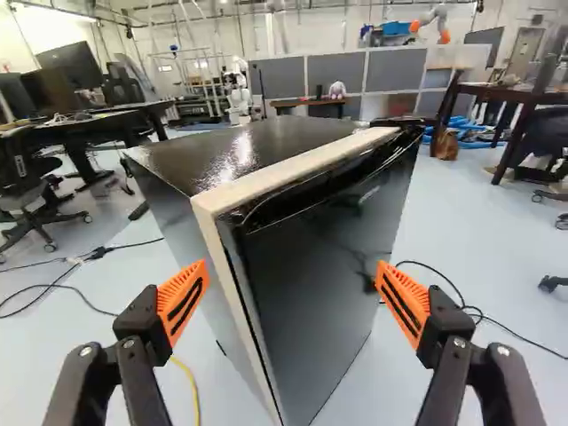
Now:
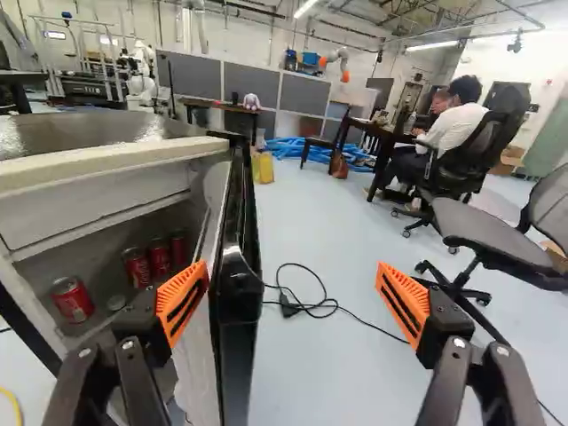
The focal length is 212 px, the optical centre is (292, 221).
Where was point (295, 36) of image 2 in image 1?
[371, 10]
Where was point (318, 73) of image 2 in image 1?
[409, 41]
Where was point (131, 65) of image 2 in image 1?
[232, 79]
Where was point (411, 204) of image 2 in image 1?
[559, 184]
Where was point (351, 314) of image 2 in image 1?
[502, 326]
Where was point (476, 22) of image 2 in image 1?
out of view
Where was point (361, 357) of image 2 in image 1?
hidden
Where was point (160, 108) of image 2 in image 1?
[255, 115]
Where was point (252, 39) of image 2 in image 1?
[326, 26]
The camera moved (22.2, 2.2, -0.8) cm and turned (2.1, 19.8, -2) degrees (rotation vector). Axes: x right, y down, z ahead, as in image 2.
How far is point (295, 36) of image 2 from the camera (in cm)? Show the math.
Same point in image 1: (371, 10)
Lens distortion: small
Without the rotation = (371, 10) rotated by (-2.1, -19.8, 2) degrees = (299, 39)
Disparity in x = 299 - 295 = 4 px, too small to triangulate
Depth by eye ≈ 627.5 cm
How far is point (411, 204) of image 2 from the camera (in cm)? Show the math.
Same point in image 1: (559, 184)
Lens distortion: too large to triangulate
Depth by eye ≈ 246.5 cm
